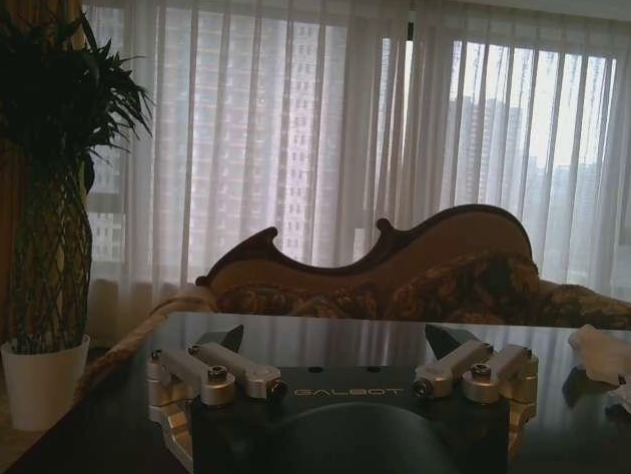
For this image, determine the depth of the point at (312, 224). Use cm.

Around 253 centimeters

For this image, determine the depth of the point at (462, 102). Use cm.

Around 260 centimeters

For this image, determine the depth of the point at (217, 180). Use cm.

Around 245 centimeters

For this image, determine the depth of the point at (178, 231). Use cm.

Around 244 centimeters

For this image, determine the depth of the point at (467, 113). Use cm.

Around 261 centimeters

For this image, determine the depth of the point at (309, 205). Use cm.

Around 252 centimeters

